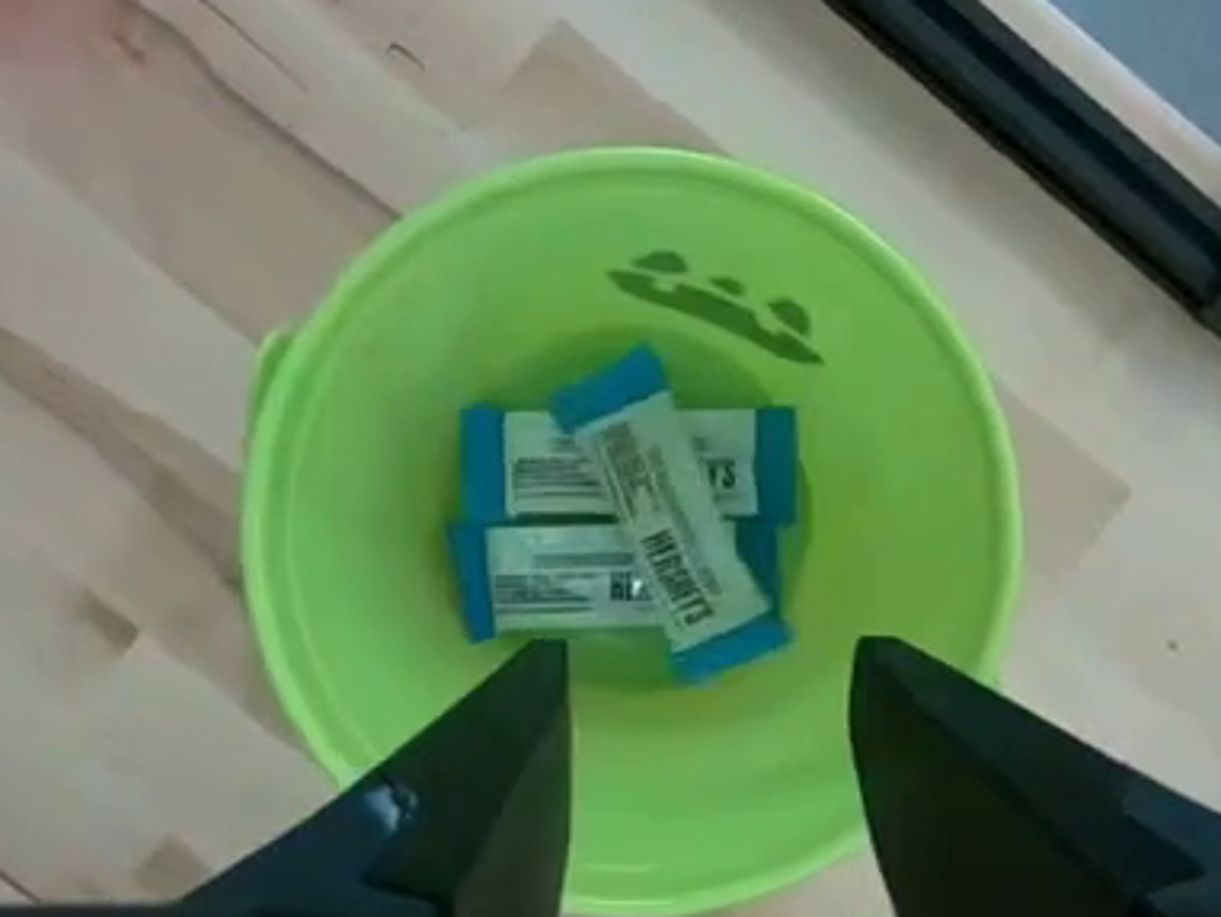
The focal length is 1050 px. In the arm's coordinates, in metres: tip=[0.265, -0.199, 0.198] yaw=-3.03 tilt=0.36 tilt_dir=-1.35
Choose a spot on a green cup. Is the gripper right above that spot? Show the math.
Green cup: at (605, 250)
Going straight down, the gripper lands at: (708, 590)
Offset right in the picture: about -0.025 m
Offset up in the picture: about 0.080 m
Picture right, in the arm's axes = (cos(yaw), sin(yaw)) = (cos(-3.03), sin(-3.03)) = (-0.994, -0.111)
Picture up, in the arm's axes = (-sin(yaw), cos(yaw)) = (0.111, -0.994)
Move = offset right * picture right + offset up * picture up = -0.025 * (-0.994, -0.111) + 0.080 * (0.111, -0.994) = (0.034, -0.077) m
Target = tip + move = (0.265, -0.199) + (0.034, -0.077) = (0.299, -0.276) m
Length of the move = sqrt(0.034^2 + (-0.077)^2) = 0.084 m
Lined up (within 0.02 m)? 0.084 >= 0.02, so no
